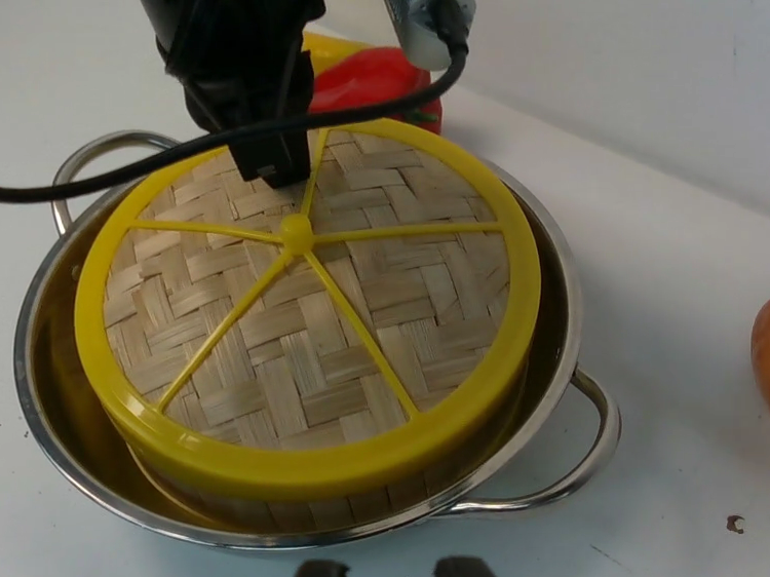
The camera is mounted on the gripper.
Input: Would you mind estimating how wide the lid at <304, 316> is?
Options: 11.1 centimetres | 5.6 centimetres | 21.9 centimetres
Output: 21.9 centimetres
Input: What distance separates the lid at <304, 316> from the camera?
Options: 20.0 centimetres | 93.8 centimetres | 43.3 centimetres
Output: 43.3 centimetres
